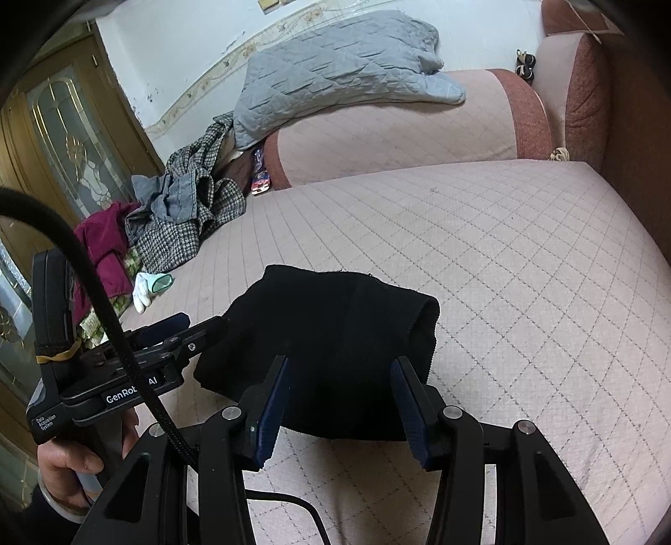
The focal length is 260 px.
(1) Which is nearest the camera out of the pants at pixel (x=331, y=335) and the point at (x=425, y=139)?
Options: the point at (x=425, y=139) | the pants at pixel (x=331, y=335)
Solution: the pants at pixel (x=331, y=335)
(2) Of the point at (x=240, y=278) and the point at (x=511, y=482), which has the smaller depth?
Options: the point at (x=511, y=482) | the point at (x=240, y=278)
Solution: the point at (x=511, y=482)
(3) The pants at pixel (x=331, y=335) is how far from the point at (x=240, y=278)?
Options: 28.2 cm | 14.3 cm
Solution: 28.2 cm
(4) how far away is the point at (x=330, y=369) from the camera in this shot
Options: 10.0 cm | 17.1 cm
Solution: 17.1 cm
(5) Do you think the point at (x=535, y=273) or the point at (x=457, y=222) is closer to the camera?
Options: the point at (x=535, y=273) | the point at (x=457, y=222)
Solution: the point at (x=535, y=273)
